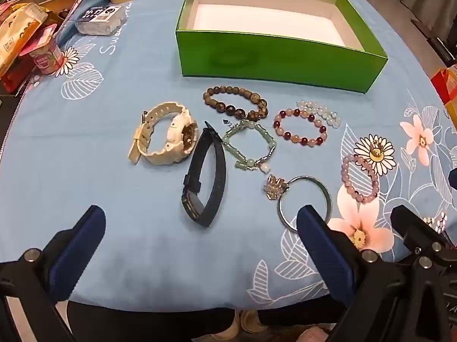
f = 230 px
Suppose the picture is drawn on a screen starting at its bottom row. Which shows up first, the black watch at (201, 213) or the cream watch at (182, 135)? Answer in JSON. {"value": "the black watch"}
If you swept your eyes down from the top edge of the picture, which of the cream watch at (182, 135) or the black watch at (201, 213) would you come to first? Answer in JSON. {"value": "the cream watch"}
